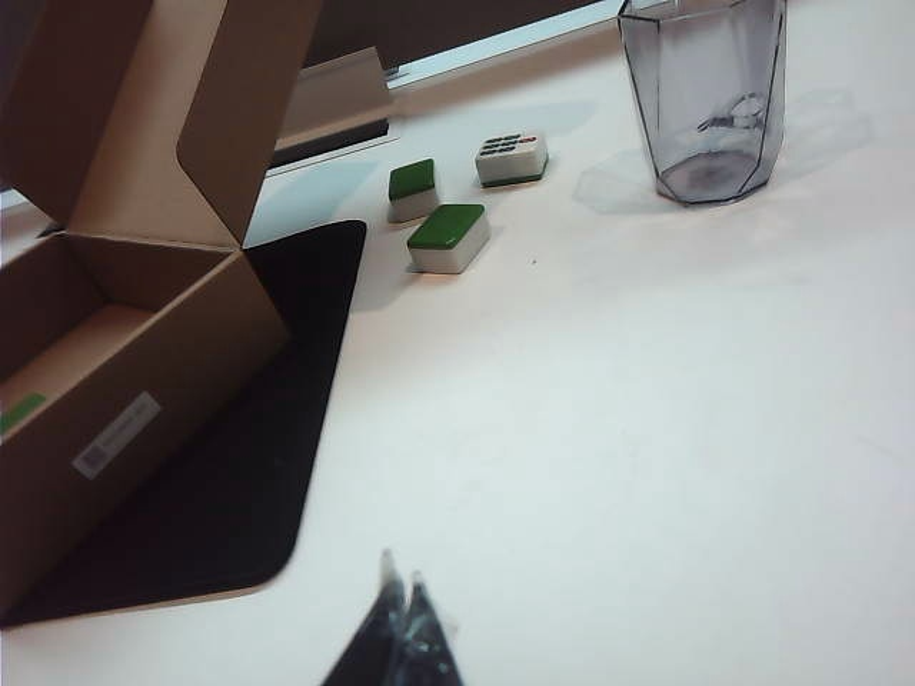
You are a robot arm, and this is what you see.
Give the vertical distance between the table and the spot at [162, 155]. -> roughly 8.8 centimeters
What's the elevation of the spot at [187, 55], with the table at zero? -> roughly 12.9 centimeters
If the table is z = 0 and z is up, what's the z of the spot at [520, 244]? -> roughly 0.0 centimeters
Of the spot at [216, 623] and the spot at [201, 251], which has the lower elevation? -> the spot at [216, 623]
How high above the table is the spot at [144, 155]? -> roughly 8.9 centimeters
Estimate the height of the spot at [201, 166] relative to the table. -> roughly 10.9 centimeters
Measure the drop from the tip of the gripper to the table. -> roughly 11.3 centimeters
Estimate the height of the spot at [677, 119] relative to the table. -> roughly 5.2 centimeters
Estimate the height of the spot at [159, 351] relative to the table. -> roughly 5.1 centimeters
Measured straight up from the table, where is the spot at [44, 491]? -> roughly 3.7 centimeters
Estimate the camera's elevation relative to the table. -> roughly 19.6 centimeters
